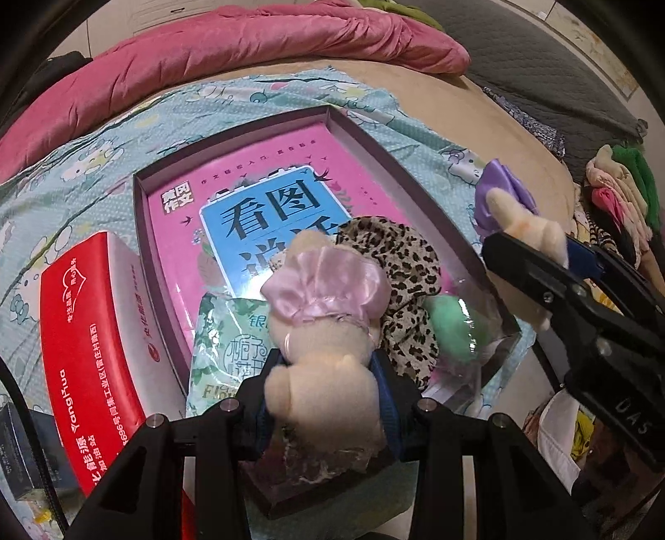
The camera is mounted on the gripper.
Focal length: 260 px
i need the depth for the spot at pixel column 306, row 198 22.2 cm
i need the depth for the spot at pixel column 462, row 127 43.9 cm
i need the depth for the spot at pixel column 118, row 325 8.8 cm
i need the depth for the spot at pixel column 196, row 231 19.4 cm
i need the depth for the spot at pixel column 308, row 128 26.0 cm
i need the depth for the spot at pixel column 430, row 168 30.6 cm
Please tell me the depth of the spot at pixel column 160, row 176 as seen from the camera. 20.1 cm
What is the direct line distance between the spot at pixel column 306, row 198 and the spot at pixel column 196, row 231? 10.1 cm
